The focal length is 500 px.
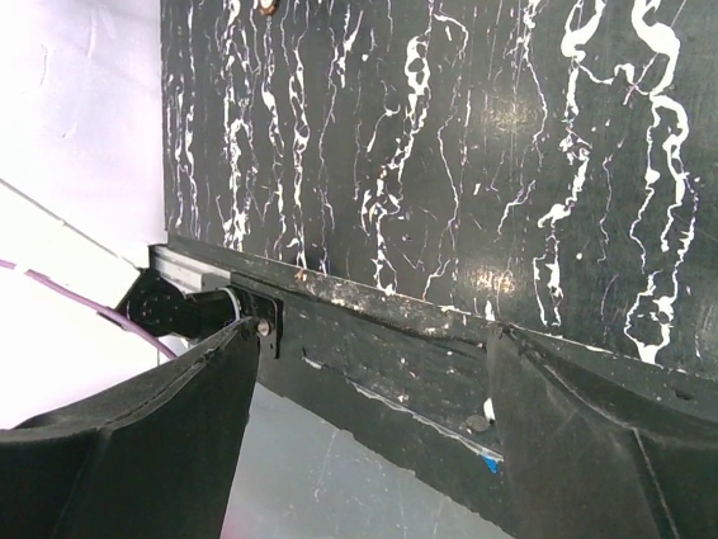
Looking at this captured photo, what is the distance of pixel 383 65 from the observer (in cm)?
40.2

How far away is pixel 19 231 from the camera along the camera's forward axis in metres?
0.470

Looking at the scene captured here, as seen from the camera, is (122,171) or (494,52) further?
(122,171)

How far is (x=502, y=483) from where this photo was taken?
0.349 metres

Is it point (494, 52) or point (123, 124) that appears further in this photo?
point (123, 124)

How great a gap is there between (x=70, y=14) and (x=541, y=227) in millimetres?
751

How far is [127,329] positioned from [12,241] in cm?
13.1

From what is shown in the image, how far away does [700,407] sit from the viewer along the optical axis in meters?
0.251

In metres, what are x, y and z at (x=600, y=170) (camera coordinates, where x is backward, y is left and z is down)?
(-0.279, -0.139, -0.057)

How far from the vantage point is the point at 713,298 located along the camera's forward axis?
242mm

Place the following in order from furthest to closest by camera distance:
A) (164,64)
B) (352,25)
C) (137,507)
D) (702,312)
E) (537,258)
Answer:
(164,64), (352,25), (537,258), (702,312), (137,507)

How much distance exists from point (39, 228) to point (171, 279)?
0.337 meters

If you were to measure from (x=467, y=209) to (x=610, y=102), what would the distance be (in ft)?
0.378

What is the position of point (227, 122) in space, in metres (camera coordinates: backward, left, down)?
(-0.614, 0.161, -0.181)

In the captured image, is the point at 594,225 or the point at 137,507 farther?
the point at 594,225

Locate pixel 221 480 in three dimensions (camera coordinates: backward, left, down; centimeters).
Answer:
(-11.5, 3.1, 4.8)

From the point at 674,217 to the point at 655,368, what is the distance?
83mm

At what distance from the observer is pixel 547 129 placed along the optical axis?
300 mm

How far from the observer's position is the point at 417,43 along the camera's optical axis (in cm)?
37.3

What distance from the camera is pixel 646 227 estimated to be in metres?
0.263

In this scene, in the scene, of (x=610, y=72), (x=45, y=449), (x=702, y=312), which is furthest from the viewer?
(x=610, y=72)

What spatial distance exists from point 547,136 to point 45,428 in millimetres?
299

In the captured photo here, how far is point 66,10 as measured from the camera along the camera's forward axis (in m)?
0.715
